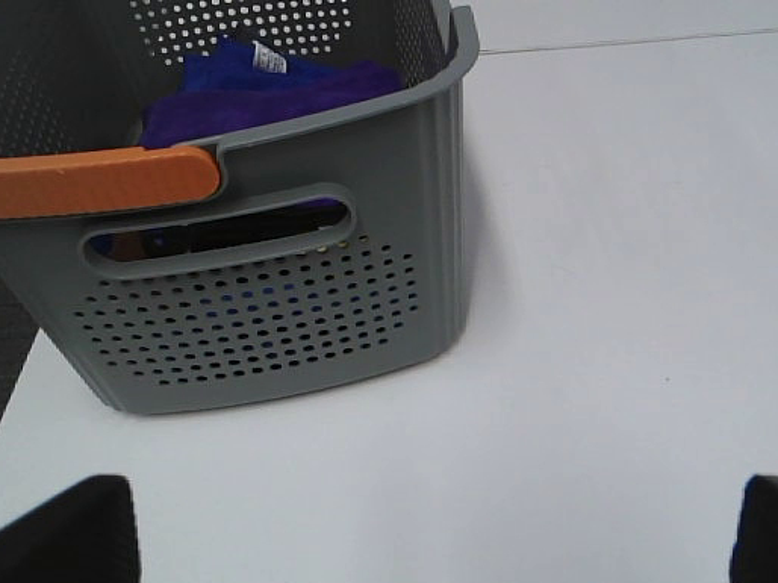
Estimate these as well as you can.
the orange handle at 87,180 vertical misalignment, end effector frame - up by 0.02 m
Euclidean distance to the grey perforated basket at 283,296 from fingertips - 0.27 m
the orange handle at 87,180 observed depth - 0.29 m
the orange handle at 87,180 L/R - left
